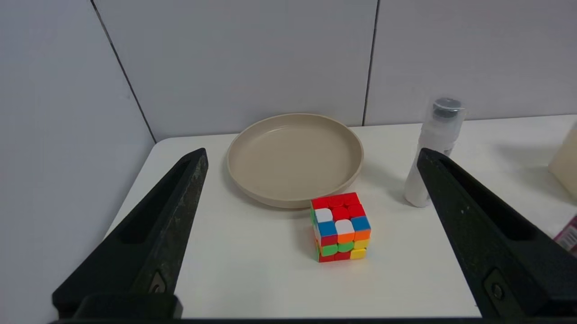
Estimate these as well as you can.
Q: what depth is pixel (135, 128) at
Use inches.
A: 20.1 in
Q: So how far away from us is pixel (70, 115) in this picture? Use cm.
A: 36.3 cm
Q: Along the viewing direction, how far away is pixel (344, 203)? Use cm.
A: 33.8 cm
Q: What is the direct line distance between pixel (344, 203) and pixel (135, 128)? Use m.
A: 0.393 m
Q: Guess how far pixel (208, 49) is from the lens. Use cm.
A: 46.0 cm
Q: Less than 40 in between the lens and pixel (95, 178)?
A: Yep
